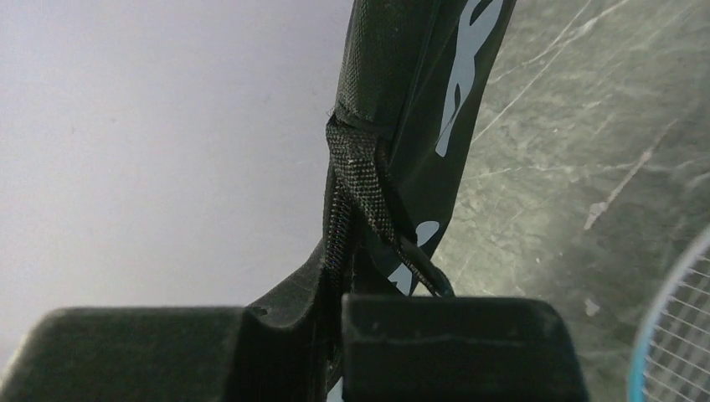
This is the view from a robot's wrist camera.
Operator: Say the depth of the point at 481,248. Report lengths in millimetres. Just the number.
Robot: 404
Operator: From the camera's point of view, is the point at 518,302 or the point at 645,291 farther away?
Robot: point at 645,291
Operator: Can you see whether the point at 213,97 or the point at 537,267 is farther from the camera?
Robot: point at 213,97
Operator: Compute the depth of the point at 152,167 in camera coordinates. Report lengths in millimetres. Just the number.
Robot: 490
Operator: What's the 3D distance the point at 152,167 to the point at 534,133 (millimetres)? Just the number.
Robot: 483
